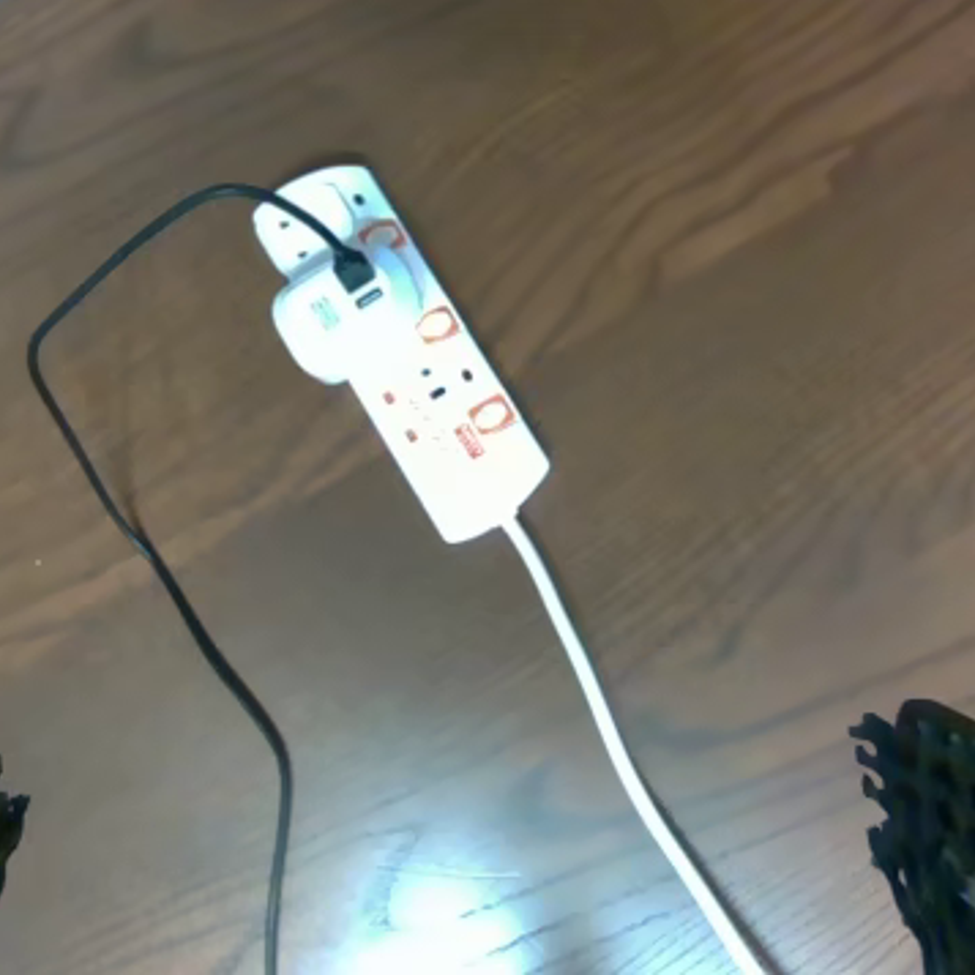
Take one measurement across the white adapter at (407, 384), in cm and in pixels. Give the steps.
Real span ≈ 20.4 cm
Edges: (284, 186), (494, 524)
Apparent span = √((494 - 284)² + (524 - 186)²) = 398 px
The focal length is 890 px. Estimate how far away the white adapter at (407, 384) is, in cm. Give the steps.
Depth = focal length × real span / apparent span = 890 × 20.4 / 398 = 45.6 cm
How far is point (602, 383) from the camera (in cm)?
46.1
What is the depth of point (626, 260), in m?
0.46
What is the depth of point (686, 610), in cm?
44.9
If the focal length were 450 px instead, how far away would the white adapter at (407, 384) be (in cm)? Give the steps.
Depth = focal length × real span / apparent span = 450 × 20.4 / 398 = 23.1 cm
